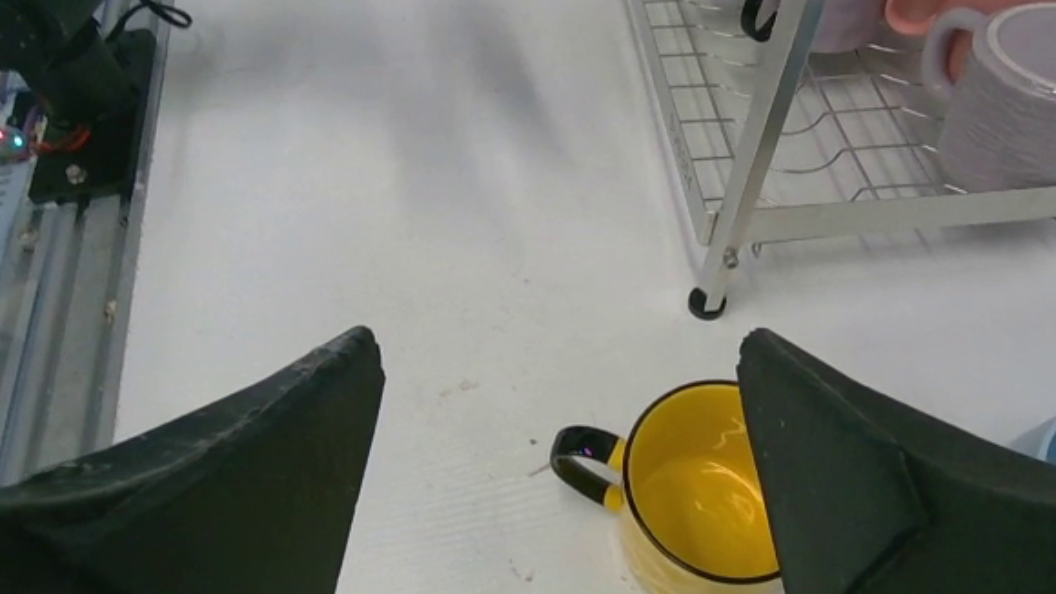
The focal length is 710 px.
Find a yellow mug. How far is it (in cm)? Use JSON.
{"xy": [687, 501], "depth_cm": 37.3}
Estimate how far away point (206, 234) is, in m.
0.49
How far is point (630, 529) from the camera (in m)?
0.31
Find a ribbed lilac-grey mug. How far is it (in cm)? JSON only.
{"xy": [1047, 99], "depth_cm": 37.3}
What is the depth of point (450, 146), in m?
0.54
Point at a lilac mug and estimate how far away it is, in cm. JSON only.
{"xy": [852, 8], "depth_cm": 50.3}
